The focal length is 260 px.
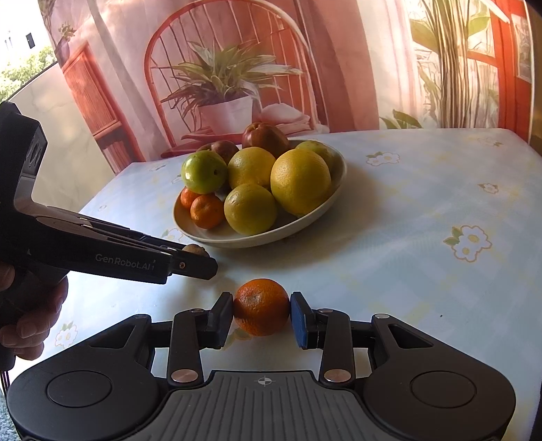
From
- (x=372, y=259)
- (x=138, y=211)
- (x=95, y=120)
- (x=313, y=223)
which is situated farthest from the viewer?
(x=95, y=120)

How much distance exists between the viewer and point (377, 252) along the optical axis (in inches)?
7.61

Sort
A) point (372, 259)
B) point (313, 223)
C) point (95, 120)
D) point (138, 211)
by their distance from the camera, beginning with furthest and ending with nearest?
1. point (95, 120)
2. point (138, 211)
3. point (313, 223)
4. point (372, 259)

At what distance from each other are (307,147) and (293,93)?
288mm

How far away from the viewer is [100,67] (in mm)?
516

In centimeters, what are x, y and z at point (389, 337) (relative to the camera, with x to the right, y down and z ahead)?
(3.9, 3.7, 7.1)

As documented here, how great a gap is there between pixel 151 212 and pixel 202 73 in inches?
13.79

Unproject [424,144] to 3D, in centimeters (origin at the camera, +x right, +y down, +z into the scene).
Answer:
(21.8, -11.1, 31.4)

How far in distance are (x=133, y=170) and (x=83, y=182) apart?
55.5 cm

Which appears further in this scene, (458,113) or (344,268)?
(458,113)

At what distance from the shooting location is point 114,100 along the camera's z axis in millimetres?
590

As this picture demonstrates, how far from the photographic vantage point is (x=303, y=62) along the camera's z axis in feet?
1.45

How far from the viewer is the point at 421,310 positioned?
144mm

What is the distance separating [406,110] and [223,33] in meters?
0.40

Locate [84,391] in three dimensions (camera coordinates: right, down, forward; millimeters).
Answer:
(-44, 39, 39)

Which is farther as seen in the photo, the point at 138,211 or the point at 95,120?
the point at 95,120

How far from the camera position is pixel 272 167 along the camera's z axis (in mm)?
241

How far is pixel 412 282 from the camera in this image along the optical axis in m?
0.16

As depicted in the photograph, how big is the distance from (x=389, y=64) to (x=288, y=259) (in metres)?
0.44

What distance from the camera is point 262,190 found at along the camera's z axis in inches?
9.01

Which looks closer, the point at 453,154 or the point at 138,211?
the point at 453,154

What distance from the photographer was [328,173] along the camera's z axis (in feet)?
0.75

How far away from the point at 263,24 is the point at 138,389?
0.55m
